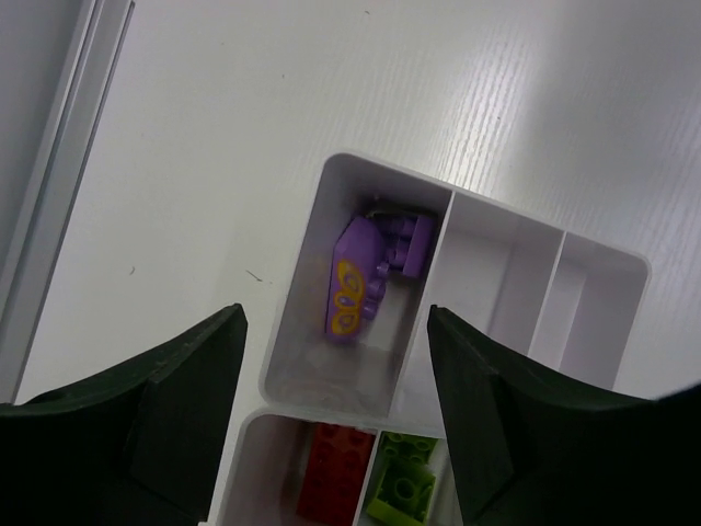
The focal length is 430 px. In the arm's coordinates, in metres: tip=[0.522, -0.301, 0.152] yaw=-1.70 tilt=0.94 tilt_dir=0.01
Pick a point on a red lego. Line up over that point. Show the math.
Red lego: at (340, 455)
Spot straight below the gripper: (383, 302)
Gap right in the image: about -0.021 m
Gap up in the image: about -0.084 m
Image right, in the arm's axes = (cos(yaw), sin(yaw)) = (cos(-1.70), sin(-1.70)) = (-0.129, -0.992)
Image up, in the arm's axes = (-sin(yaw), cos(yaw)) = (0.992, -0.129)
Move = gap right * image right + gap up * image up = -0.021 * (-0.129, -0.992) + (-0.084) * (0.992, -0.129) = (-0.081, 0.032) m
New position = tip + move = (0.522, -0.301) + (-0.081, 0.032) = (0.441, -0.269) m
Distance to move = sqrt((-0.081)^2 + 0.032^2) = 0.087 m
Lined up before the move (within 0.02 m)? 0.087 >= 0.02, so no
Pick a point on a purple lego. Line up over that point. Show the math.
Purple lego: at (392, 241)
Spot straight below the gripper: (383, 302)
Gap right in the image: about 0.012 m
Gap up in the image: about 0.034 m
Image right, in the arm's axes = (cos(yaw), sin(yaw)) = (cos(-1.70), sin(-1.70)) = (-0.129, -0.992)
Image up, in the arm's axes = (-sin(yaw), cos(yaw)) = (0.992, -0.129)
Move = gap right * image right + gap up * image up = 0.012 * (-0.129, -0.992) + 0.034 * (0.992, -0.129) = (0.032, -0.016) m
New position = tip + move = (0.522, -0.301) + (0.032, -0.016) = (0.554, -0.317) m
Distance to move = sqrt(0.032^2 + (-0.016)^2) = 0.036 m
Lined up before the move (within 0.02 m)? 0.036 >= 0.02, so no
